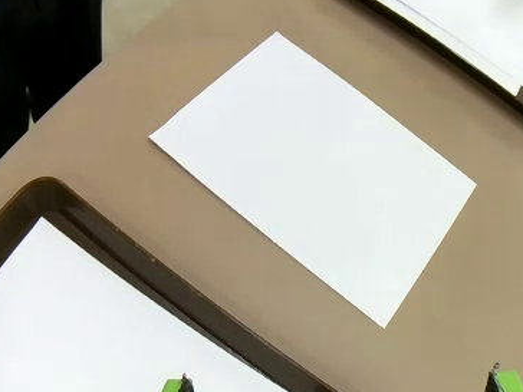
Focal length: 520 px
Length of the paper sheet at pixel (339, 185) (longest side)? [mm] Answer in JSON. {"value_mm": 293}
